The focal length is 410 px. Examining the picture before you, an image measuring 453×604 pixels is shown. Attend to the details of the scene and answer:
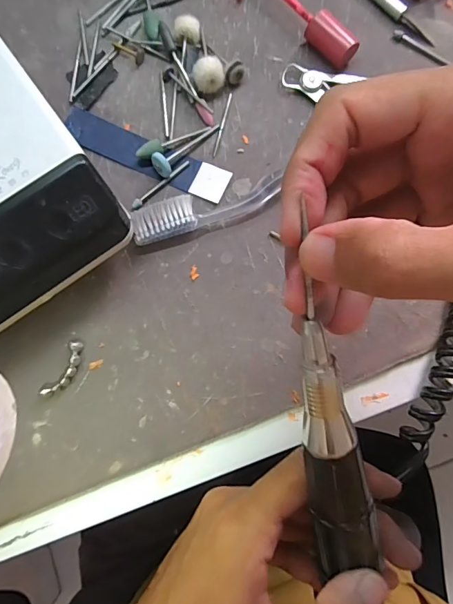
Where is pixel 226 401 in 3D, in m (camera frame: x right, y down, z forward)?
(-0.001, 0.053, 0.222)

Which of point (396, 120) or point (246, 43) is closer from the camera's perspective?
point (396, 120)

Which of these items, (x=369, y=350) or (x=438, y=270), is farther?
(x=369, y=350)

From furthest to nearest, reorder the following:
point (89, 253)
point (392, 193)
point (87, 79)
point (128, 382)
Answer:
point (87, 79)
point (128, 382)
point (89, 253)
point (392, 193)

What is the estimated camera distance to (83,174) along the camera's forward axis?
0.559 ft

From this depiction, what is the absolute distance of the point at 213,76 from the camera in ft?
0.780

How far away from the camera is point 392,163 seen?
138 mm

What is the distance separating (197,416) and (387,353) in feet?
0.353

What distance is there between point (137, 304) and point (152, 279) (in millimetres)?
16

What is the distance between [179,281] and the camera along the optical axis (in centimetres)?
23.0

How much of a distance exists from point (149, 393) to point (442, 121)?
174 millimetres

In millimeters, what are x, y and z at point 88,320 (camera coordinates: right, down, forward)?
(-76, 10, 224)

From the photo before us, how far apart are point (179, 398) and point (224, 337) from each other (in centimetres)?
4.0

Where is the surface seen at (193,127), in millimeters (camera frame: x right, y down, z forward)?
(-20, -105, 245)

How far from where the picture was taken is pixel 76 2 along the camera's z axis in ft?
0.839

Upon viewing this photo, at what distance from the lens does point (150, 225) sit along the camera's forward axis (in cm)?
22.3

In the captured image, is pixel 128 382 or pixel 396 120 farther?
pixel 128 382

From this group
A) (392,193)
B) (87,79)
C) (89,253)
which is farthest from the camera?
(87,79)

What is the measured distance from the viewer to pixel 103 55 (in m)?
0.249

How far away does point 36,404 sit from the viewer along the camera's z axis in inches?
8.48

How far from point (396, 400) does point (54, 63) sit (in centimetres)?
28.2

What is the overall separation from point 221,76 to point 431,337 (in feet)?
0.621

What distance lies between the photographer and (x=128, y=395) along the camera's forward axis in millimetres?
219
